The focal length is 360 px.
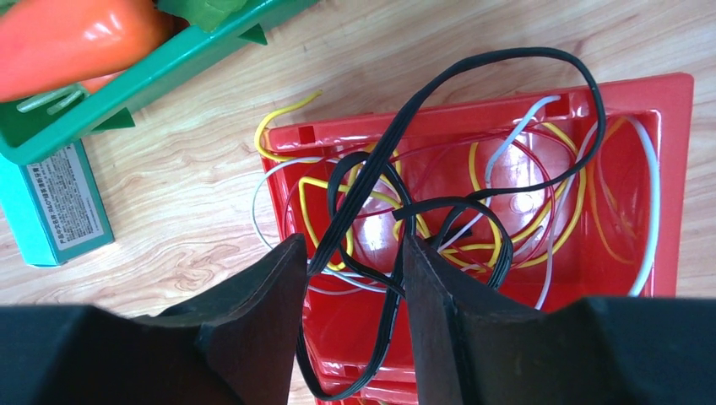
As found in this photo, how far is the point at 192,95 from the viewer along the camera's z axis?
0.25 m

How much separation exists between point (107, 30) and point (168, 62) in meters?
0.03

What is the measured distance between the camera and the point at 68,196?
11.12 inches

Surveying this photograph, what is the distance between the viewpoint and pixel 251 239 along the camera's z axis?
0.881 feet

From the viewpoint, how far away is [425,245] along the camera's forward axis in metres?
0.13

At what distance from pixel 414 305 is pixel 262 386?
53mm

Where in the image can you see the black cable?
(439,205)

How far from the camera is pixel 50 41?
0.566 feet

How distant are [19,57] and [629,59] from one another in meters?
0.30

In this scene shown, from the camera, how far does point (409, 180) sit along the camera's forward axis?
8.44 inches

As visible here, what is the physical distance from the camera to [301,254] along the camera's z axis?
13.3 centimetres

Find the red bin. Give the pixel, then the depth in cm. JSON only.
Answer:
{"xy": [650, 86], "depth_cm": 10.5}

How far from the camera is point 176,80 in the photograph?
0.23 m

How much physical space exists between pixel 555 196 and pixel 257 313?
17.3cm

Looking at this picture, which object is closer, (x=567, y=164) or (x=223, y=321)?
(x=223, y=321)

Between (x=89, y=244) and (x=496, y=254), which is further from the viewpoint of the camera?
(x=89, y=244)

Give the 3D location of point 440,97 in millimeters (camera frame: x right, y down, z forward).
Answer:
(47, -57, 199)

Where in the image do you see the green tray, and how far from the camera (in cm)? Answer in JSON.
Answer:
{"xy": [169, 67], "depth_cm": 17.7}

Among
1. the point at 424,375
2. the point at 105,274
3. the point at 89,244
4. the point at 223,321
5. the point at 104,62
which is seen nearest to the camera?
the point at 223,321

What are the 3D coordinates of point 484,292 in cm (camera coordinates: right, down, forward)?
(3.2, 2.2, 8.8)
